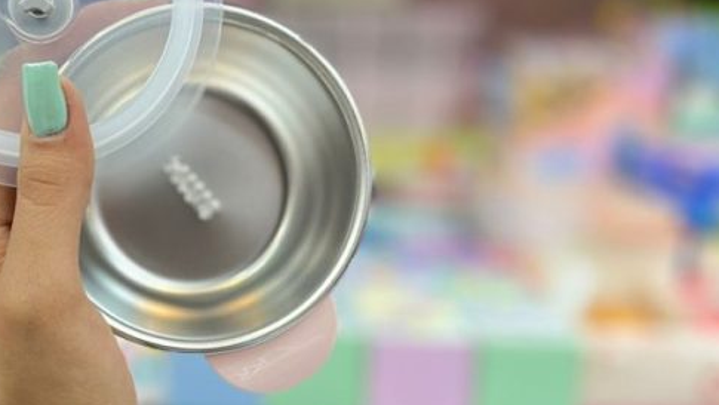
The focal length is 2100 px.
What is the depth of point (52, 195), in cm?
62.3
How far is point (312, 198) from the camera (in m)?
0.746
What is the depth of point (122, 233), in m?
0.752
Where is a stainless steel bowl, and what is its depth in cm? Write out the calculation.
Position in the image: (223, 187)
Edge pixels: (189, 349), (258, 14)
Size in pixels = √((258 − 189)² + (349 − 14)²) = 342 px
True size ≈ 12.1 cm
Depth = focal length × true size ÷ size in pixels = 2100 × 12.1 ÷ 342 = 74.3 cm
